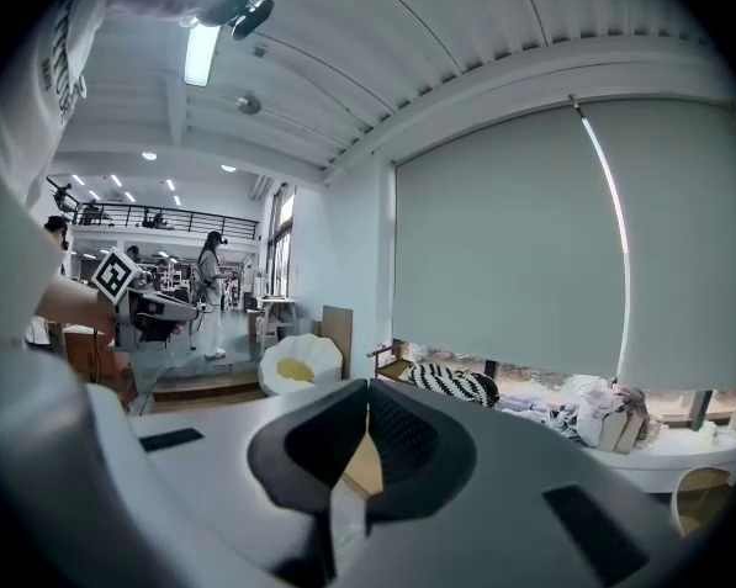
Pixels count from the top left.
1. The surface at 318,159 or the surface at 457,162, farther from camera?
surface at 318,159
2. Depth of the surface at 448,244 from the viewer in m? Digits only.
1.34
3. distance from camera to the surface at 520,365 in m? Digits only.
0.94
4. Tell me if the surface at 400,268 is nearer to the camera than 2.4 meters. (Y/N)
Y
